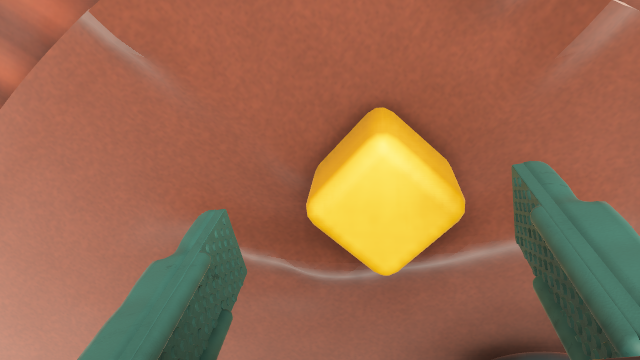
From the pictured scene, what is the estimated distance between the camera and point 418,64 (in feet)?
0.643

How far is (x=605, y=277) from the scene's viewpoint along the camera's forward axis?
0.085 m

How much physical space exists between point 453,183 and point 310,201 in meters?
0.057

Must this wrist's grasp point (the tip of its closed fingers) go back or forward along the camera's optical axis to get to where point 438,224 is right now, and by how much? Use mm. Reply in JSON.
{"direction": "forward", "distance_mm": 19}

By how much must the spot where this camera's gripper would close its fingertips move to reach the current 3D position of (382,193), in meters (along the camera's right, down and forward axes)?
(0.007, -0.010, 0.015)

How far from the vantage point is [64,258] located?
26.2 centimetres

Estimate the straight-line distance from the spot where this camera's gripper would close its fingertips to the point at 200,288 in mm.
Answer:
59

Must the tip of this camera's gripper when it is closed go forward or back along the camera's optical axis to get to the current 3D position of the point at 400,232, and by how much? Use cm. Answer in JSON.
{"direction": "forward", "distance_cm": 2.2}

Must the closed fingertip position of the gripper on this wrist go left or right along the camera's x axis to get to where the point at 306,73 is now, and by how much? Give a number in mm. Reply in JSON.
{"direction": "left", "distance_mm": 22}

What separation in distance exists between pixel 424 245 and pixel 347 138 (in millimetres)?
57

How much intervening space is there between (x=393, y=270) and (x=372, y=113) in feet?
0.222

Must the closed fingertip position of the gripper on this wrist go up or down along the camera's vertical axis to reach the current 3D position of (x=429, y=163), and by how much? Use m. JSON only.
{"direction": "up", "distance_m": 0.021}

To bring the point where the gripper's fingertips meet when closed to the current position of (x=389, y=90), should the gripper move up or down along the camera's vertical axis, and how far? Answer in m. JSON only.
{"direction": "up", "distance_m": 0.056}

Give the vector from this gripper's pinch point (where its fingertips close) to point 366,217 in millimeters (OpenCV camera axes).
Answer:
(2, 0, 20)

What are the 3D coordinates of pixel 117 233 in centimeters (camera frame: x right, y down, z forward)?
(-11.5, 3.0, 25.0)

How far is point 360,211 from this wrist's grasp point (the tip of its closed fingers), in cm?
2.0

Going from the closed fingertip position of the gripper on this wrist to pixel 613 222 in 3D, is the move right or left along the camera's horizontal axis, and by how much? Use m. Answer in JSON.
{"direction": "right", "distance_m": 0.050}

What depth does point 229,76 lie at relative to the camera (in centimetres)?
20.5

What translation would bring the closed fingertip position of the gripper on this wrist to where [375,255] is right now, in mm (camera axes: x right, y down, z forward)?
(6, 16, 27)

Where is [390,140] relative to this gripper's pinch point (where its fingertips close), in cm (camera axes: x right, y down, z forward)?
(1.0, -2.9, 1.0)
